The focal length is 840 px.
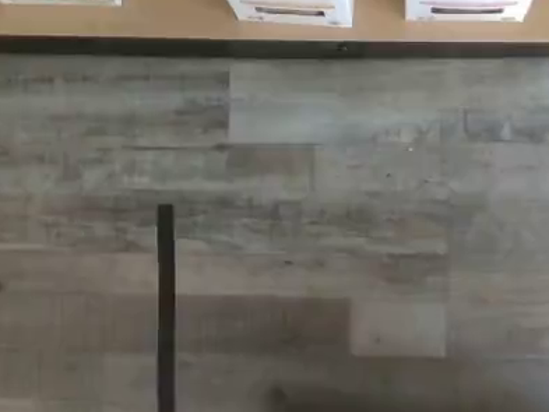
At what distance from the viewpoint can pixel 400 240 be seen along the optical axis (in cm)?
91.8

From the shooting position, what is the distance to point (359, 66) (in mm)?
949

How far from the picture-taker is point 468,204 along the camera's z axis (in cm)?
91.1

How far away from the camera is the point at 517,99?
918 millimetres

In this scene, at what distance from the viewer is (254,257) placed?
941mm

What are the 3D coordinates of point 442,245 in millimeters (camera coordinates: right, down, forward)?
(183, 42, 910)

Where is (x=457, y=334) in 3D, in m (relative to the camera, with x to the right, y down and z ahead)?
(0.198, 0.139, 0.895)

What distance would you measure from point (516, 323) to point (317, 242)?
0.233 metres

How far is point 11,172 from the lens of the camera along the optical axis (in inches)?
39.08

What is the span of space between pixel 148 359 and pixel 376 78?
40.4 cm

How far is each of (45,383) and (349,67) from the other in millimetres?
492

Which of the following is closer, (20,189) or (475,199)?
(475,199)

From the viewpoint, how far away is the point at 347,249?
36.47 inches

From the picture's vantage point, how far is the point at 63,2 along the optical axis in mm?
913

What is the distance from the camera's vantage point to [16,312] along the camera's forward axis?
0.974 metres

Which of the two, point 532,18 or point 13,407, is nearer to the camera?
point 532,18

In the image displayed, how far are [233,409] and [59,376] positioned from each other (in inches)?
7.93

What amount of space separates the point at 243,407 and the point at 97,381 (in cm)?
16.8

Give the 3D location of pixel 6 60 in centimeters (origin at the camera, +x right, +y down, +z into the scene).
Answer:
(-30.6, -16.5, 100.9)

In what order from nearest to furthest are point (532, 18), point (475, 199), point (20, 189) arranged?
1. point (532, 18)
2. point (475, 199)
3. point (20, 189)

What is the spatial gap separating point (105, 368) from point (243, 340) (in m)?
0.159

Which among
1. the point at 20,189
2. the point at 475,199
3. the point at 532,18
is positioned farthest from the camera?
the point at 20,189

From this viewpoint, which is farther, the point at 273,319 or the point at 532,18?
the point at 273,319
